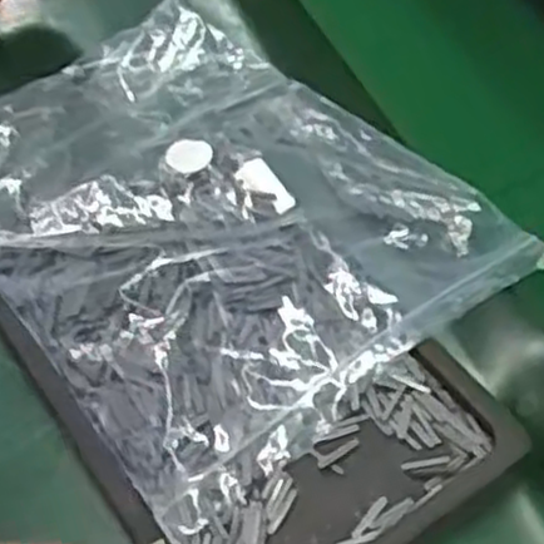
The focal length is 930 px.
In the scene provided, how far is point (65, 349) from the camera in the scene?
0.432 m

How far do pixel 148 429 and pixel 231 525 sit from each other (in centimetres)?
5.8

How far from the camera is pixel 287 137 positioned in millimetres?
521

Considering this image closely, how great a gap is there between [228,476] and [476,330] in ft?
0.438

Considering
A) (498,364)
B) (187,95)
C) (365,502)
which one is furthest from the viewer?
(187,95)

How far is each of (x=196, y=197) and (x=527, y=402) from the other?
0.192 metres

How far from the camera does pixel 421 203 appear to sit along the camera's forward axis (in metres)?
0.479

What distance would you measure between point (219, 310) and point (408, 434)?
4.14 inches

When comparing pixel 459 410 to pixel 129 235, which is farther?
pixel 129 235

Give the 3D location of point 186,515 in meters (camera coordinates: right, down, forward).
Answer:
(-0.036, 0.101, 0.382)

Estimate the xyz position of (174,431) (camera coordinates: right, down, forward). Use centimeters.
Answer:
(-4.2, 6.9, 39.9)

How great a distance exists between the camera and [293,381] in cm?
41.0

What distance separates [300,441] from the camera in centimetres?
39.8

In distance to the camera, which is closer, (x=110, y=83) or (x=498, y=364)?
(x=498, y=364)

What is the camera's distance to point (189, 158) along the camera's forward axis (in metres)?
0.502

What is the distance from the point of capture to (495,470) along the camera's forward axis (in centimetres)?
37.1

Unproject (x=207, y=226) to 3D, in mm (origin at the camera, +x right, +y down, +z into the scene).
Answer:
(-31, -22, 461)

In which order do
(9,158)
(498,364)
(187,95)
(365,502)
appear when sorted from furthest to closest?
(187,95) → (9,158) → (498,364) → (365,502)

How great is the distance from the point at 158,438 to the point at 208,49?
270mm

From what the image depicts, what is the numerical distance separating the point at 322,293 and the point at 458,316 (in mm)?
65

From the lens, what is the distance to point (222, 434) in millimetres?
400

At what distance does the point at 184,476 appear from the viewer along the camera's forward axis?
39.3 cm
